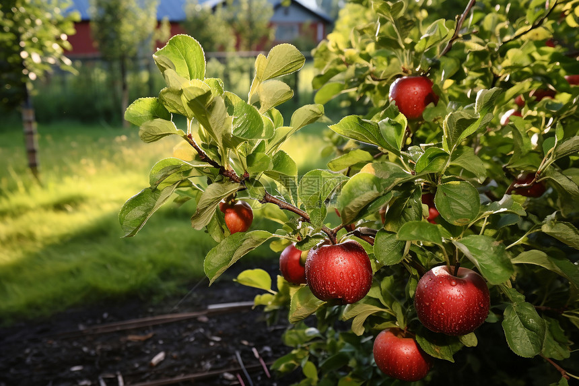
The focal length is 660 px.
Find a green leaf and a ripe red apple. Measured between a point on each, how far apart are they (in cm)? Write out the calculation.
Green leaf: at (231, 251), depth: about 70.2 cm
Ripe red apple: at (452, 300), depth: about 66.5 cm
Difference in the image plane: about 22.8 cm
Depth difference = 70.2 - 66.5 = 3.7 cm
Distance = sqrt(difference in the image plane^2 + depth difference^2) = sqrt(22.8^2 + 3.7^2) = 23.1 cm
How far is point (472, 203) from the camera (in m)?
0.65
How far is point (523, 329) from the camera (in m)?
0.69
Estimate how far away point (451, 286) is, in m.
0.67
